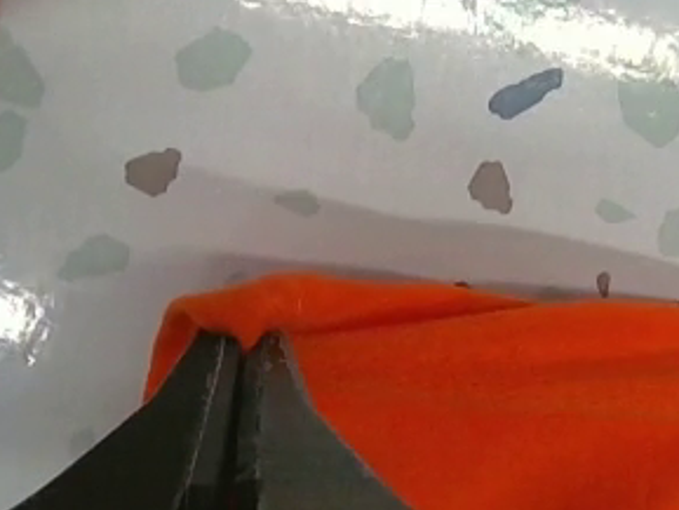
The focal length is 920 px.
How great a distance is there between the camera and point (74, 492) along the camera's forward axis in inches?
3.20

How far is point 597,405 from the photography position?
17.4 cm

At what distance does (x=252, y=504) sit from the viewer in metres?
0.079

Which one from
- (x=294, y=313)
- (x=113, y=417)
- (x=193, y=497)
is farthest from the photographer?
(x=113, y=417)

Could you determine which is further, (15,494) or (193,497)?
(15,494)

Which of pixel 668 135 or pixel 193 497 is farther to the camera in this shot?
pixel 668 135

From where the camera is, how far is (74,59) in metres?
0.165

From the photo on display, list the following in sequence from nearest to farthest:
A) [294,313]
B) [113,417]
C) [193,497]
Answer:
[193,497], [294,313], [113,417]

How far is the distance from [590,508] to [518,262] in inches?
1.92

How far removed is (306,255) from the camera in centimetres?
18.0

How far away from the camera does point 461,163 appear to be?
182 mm

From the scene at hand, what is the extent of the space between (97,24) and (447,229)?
0.256ft

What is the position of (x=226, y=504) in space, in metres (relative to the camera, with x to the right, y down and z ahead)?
(-0.010, 0.022, 0.084)

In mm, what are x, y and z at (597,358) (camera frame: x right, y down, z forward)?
(47, 19, 173)

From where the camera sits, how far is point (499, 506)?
17.6cm

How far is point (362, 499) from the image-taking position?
0.267 ft

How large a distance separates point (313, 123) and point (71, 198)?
48 millimetres

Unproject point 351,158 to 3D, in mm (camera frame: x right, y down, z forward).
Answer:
(2, -19, 178)

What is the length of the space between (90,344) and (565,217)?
3.84 inches

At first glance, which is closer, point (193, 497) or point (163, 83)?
point (193, 497)

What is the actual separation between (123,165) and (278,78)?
3.4 centimetres

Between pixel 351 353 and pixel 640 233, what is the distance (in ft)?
0.228

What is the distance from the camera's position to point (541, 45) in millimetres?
180
